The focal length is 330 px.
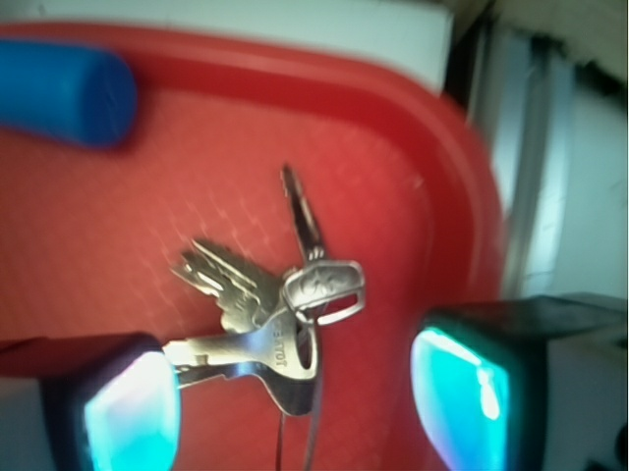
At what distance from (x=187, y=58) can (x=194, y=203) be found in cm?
4.9

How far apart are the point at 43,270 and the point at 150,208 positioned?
0.155 feet

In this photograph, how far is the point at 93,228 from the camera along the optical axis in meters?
0.116

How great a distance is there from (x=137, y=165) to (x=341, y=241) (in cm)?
8.0

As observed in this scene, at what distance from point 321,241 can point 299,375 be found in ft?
0.148

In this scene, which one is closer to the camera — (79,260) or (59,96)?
(59,96)

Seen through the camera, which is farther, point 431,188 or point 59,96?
point 431,188

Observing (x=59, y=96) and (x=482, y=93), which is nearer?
(x=59, y=96)

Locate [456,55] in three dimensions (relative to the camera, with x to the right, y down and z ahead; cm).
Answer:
(6.1, -7.2, 12.0)

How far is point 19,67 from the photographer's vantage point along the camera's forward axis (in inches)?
3.56

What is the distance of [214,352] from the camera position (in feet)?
0.347

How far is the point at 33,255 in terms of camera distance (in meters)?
0.115

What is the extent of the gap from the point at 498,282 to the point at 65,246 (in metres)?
0.150

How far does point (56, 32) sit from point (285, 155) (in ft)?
0.292

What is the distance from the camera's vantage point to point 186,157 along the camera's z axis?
11.7 centimetres

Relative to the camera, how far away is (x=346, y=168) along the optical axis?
0.382 feet

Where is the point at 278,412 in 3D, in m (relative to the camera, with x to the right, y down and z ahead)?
(-0.007, 0.060, 0.110)

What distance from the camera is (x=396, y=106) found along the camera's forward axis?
10.6 centimetres

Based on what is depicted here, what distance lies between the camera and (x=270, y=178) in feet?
0.381

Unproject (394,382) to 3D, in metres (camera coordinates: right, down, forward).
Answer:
(0.033, 0.049, 0.111)

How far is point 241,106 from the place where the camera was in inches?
4.65
